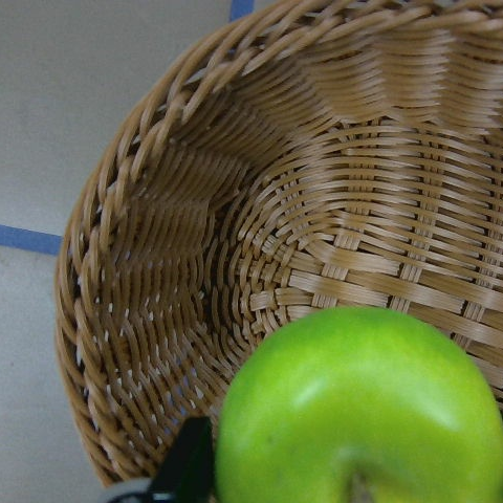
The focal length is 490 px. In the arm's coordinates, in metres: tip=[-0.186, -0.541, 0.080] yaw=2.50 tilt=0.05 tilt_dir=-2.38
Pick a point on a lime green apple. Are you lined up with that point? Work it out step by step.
Lime green apple: pixel (355, 403)
Spot straight below the gripper: (353, 426)
Offset right in the picture ≈ -0.002 m
Offset up in the picture ≈ 0.021 m
Picture right, in the arm's axes = (cos(yaw), sin(yaw)) = (cos(2.50), sin(2.50)) = (-0.801, 0.598)
Picture up, in the arm's axes = (-sin(yaw), cos(yaw)) = (-0.598, -0.801)
Move = offset right * picture right + offset up * picture up = -0.002 * (-0.801, 0.598) + 0.021 * (-0.598, -0.801) = (-0.011, -0.018) m
Target = tip + move = (-0.186, -0.541) + (-0.011, -0.018) = (-0.197, -0.559) m
Length of the move = sqrt((-0.011)^2 + (-0.018)^2) = 0.021 m
Lined up (within 0.02 m)? 0.021 >= 0.02, so no
